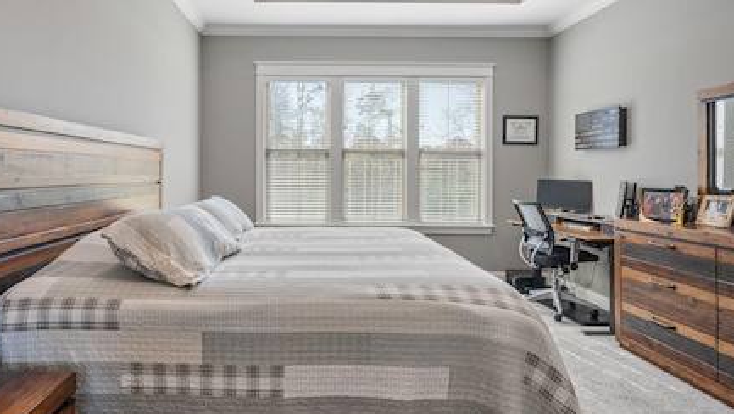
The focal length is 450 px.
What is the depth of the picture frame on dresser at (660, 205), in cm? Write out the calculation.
Endpoints: (639, 205), (685, 204)
Physical size ≈ 32.0 cm
Size in pixels = √((685 − 639)² + (205 − 204)²) = 46 px
Depth = focal length × physical size / size in pixels = 450 × 32.0 / 46 = 313.0 cm
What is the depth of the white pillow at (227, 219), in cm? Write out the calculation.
Endpoints: (207, 197), (249, 231)
Physical size ≈ 34.8 cm
Size in pixels = √((249 − 207)² + (231 − 197)²) = 54 px
Depth = focal length × physical size / size in pixels = 450 × 34.8 / 54 = 290.0 cm
